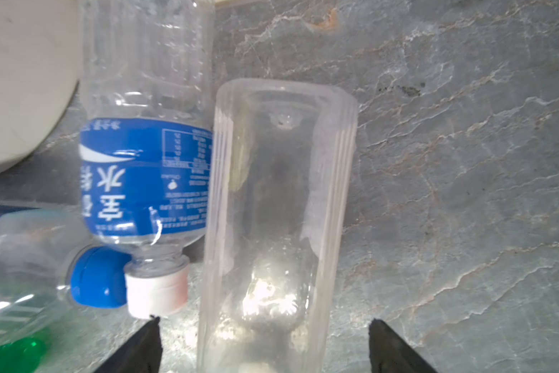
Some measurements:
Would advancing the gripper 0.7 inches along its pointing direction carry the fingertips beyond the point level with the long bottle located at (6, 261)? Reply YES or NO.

NO.

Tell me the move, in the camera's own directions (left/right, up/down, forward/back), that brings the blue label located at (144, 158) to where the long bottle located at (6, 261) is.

Left by 3.0 inches / down by 1.8 inches / forward by 0.7 inches.

